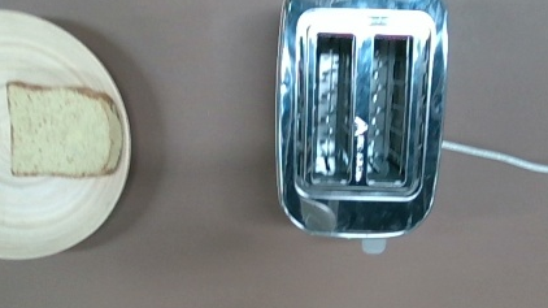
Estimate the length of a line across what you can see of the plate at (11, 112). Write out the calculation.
Physical size ≈ 30.6 cm
Opposite edges: (11, 12), (11, 259)
Apparent size = 259 - 12 = 247 px
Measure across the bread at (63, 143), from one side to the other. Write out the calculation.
Physical size ≈ 10.7 cm
Opposite edges: (63, 175), (65, 87)
Apparent size = sqrt((65 - 63)^2 + (175 - 87)^2) = 88 px
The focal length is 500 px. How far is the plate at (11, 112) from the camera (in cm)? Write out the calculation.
Depth = focal length * physical size / apparent size = 500 * 30.6 / 247 = 61.9 cm
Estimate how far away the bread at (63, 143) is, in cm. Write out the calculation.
Depth = focal length * physical size / apparent size = 500 * 10.7 / 88 = 60.8 cm
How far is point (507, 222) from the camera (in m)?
0.662
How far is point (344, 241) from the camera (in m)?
0.665
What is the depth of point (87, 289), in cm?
67.9
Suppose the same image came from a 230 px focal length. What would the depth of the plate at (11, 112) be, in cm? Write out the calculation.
Depth = focal length * physical size / apparent size = 230 * 30.6 / 247 = 28.5 cm
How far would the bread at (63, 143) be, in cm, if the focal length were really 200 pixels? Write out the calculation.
Depth = focal length * physical size / apparent size = 200 * 10.7 / 88 = 24.3 cm
